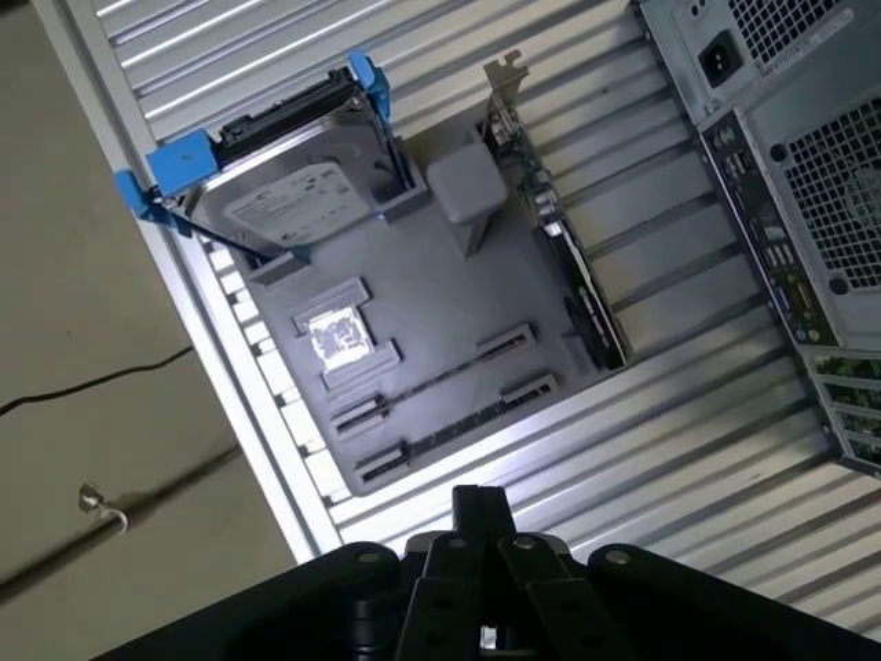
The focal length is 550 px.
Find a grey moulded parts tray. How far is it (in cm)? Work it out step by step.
Pixel: (423, 333)
Edge pixels: (374, 216), (484, 437)
Apparent size = √((484 − 374)² + (437 − 216)²) = 247 px
Actual size ≈ 16.9 cm
Distance = focal length × actual size ÷ apparent size = 550 × 16.9 ÷ 247 = 37.6 cm
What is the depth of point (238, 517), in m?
1.197
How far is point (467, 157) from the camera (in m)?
0.234
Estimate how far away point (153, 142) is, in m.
0.380
